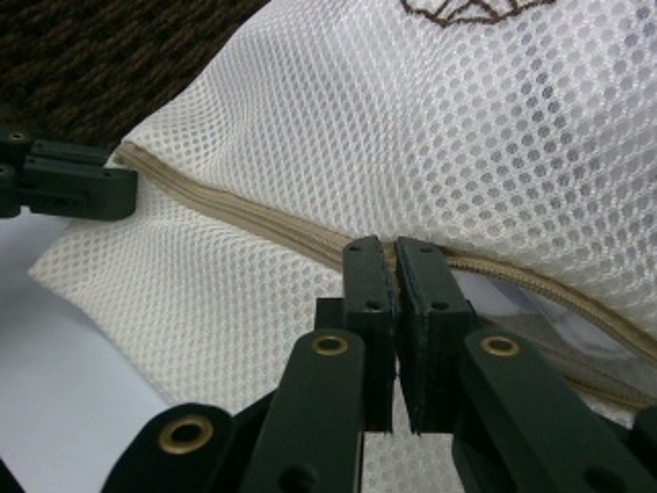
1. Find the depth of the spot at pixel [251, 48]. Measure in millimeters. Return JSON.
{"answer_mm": 177}
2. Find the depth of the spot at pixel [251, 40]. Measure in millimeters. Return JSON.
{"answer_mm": 178}
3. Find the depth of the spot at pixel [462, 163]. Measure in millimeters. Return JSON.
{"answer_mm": 97}
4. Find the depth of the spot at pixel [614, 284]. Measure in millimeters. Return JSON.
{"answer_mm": 98}
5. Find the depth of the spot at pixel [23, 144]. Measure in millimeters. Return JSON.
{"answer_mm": 184}
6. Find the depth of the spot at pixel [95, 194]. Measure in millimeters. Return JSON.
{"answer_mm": 184}
